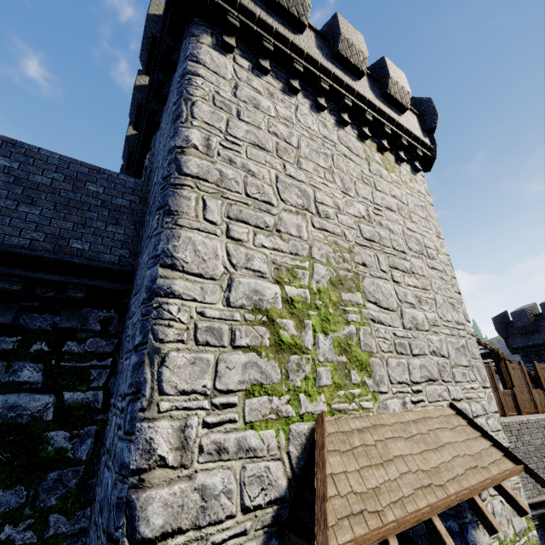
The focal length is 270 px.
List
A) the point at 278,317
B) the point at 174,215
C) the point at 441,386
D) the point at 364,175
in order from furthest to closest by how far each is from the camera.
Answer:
1. the point at 364,175
2. the point at 441,386
3. the point at 278,317
4. the point at 174,215

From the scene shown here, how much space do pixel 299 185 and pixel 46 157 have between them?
5623 millimetres

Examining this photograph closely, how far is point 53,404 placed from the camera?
5.04 metres

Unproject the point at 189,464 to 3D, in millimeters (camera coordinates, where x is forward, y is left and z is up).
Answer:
(3322, 1012, -2341)

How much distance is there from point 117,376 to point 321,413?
12.3 ft

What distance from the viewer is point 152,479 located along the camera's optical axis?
3096mm

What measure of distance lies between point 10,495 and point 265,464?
4.28 meters

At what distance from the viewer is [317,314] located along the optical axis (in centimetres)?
530

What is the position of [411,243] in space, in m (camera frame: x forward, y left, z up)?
(8.47, -4.33, 0.91)

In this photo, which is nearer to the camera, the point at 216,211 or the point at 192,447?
the point at 192,447

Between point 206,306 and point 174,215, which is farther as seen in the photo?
point 174,215

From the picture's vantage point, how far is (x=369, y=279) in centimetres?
661

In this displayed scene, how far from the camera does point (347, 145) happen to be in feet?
27.6

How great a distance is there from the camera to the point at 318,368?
487 cm

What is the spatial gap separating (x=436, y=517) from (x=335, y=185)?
6.84m

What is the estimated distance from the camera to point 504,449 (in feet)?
19.9

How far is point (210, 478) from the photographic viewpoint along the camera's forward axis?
3.39m

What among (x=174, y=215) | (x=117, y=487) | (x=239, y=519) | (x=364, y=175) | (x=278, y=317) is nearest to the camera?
(x=117, y=487)

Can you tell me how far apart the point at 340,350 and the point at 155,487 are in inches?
141

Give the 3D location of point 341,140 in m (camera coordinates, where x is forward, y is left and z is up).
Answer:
(8.33, -2.12, 4.05)

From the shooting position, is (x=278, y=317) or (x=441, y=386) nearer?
(x=278, y=317)

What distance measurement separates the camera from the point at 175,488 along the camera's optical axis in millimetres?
3170

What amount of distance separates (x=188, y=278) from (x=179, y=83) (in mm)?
4604
